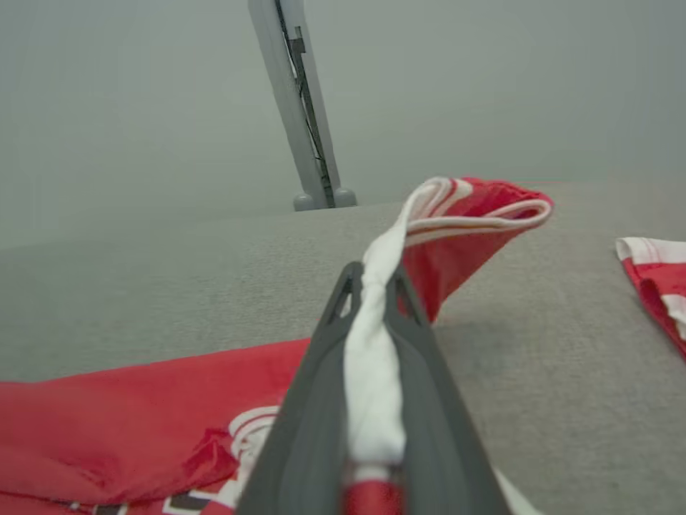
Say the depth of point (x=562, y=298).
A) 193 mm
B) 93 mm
A)
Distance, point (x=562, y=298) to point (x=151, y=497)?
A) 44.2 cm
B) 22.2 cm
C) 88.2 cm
B)
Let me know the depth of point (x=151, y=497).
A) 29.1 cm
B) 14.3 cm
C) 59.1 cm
B)
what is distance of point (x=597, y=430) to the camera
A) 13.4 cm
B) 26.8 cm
A)
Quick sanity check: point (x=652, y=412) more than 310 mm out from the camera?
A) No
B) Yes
A)
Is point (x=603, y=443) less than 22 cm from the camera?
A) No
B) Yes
B)
